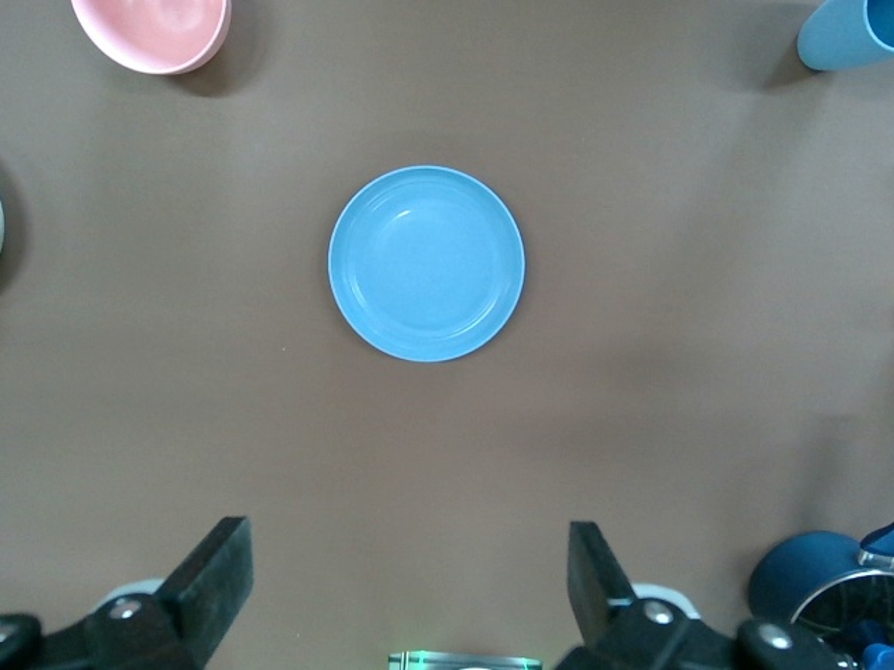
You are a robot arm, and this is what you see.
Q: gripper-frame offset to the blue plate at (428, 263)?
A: Left 0.3 in, up 3.5 in, forward 16.3 in
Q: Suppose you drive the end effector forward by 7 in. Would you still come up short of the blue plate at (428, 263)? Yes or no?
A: Yes
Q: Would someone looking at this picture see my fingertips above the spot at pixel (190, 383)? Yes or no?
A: No
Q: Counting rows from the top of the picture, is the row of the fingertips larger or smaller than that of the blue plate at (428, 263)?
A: Larger
